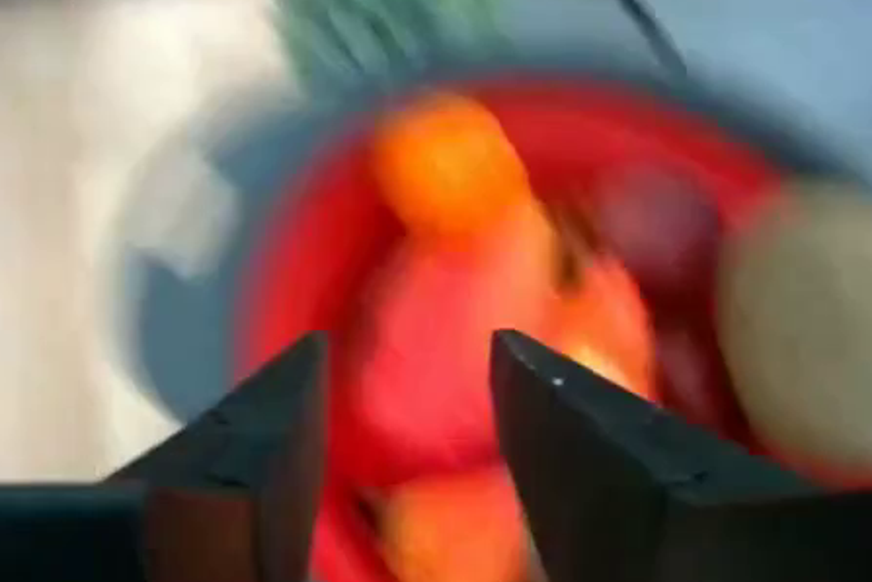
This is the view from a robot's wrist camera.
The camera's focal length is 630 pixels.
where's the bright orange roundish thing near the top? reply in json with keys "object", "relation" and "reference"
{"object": "bright orange roundish thing", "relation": "in", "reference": "round red container"}
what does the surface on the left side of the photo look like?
pale beige, quite blurry
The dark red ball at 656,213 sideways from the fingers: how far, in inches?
right by 3.1 in
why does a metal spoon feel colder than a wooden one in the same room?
metal conducts heat away from your hand faster than wood does, so it feels colder even at the same temperature.
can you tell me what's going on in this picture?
it's a blurry close-up of dark gripper jaws over a round red container holding orange, red and dark red roundish things that look like fruit.
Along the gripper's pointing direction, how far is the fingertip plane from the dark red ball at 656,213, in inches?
3.1 in
